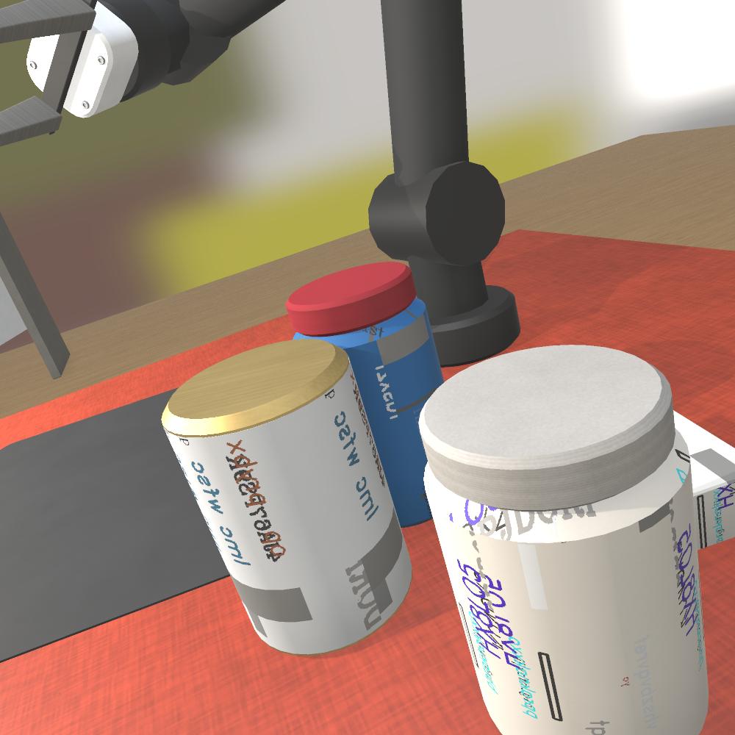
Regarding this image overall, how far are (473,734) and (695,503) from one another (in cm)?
11.7

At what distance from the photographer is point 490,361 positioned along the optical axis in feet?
0.598

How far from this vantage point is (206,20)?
1.517 ft

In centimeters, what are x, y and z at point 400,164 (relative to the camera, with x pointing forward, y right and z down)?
(43.1, 2.4, -14.6)

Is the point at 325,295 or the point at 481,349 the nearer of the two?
the point at 325,295

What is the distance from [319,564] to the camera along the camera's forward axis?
0.715 feet

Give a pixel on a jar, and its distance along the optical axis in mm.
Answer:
[570,541], 133 mm

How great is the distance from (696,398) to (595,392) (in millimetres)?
222

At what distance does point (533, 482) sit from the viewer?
5.18 inches

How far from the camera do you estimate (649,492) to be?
0.136 metres

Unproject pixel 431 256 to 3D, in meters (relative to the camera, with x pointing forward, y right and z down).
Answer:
(0.428, 0.046, -0.080)

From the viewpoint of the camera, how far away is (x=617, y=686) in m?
0.149

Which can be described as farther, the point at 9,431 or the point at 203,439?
the point at 9,431

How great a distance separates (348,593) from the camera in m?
0.226

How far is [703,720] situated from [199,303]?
4.144 m

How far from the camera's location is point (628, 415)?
0.444 ft

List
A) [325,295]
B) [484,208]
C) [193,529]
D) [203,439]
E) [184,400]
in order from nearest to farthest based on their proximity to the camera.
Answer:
1. [203,439]
2. [184,400]
3. [325,295]
4. [193,529]
5. [484,208]

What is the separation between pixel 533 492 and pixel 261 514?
0.108 meters
